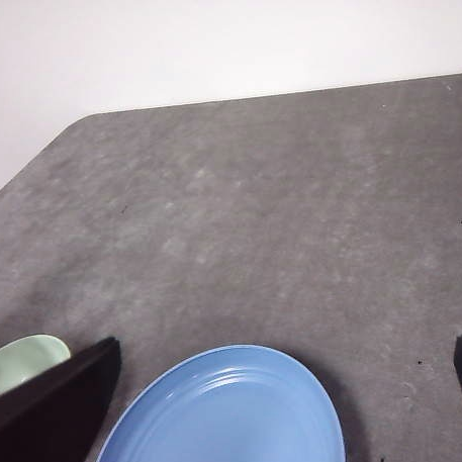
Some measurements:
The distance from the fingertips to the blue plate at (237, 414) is 28.1 cm.
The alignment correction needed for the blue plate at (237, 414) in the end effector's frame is 4.2 cm left and 19.8 cm down.
